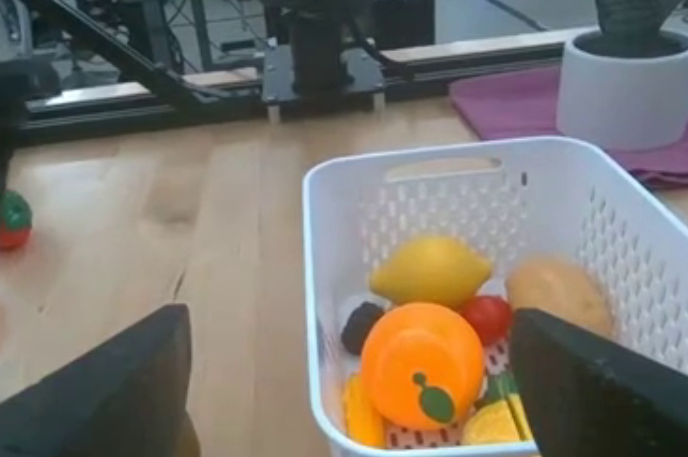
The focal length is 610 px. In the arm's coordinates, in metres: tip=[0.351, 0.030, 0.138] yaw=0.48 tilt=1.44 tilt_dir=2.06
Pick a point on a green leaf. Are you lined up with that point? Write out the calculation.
Green leaf: pixel (437, 405)
Where the gripper would land if lowered straight down: below the image
Offset right in the image ≈ 0.033 m
Offset up in the image ≈ 0.102 m
Image right, in the arm's axes = (cos(yaw), sin(yaw)) = (cos(0.48), sin(0.48)) = (0.887, 0.462)
Image up, in the arm's axes = (-sin(yaw), cos(yaw)) = (-0.462, 0.887)
Move = offset right × image right + offset up × image up = 0.033 × (0.887, 0.462) + 0.102 × (-0.462, 0.887) = (-0.018, 0.106) m
New position = tip + move = (0.351, 0.030) + (-0.018, 0.106) = (0.333, 0.136) m
Length of the move = √((-0.018)² + 0.106²) = 0.108 m
Lined up (within 0.02 m)? 0.108 ≥ 0.02, so no
